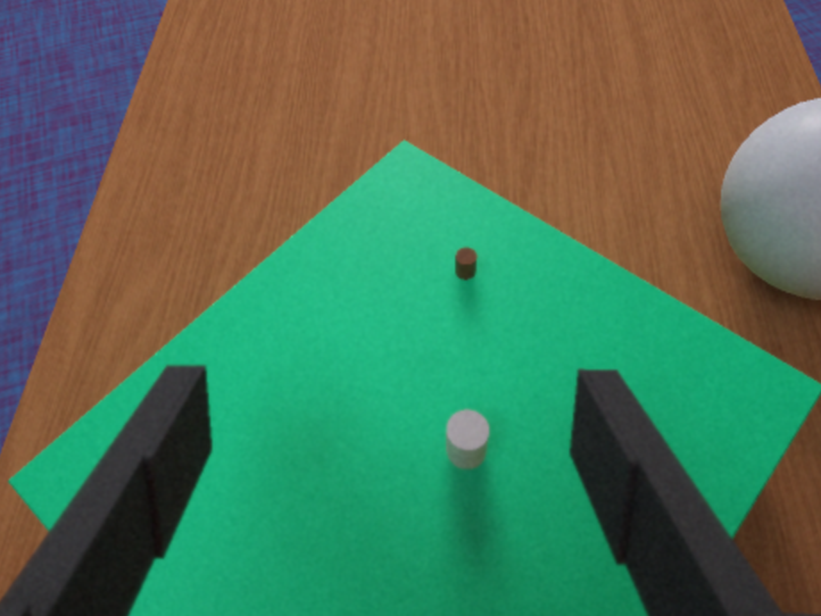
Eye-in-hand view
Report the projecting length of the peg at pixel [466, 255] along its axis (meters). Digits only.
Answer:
0.008
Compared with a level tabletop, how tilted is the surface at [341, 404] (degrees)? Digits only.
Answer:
0
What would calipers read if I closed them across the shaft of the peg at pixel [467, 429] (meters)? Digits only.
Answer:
0.010
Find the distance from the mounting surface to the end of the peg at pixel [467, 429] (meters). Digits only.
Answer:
0.013
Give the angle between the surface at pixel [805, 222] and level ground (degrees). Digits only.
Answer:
63
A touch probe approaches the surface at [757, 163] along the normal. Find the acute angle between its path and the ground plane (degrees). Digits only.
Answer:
27
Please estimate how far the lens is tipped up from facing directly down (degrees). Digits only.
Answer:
32
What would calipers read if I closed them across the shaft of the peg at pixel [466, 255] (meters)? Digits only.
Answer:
0.006
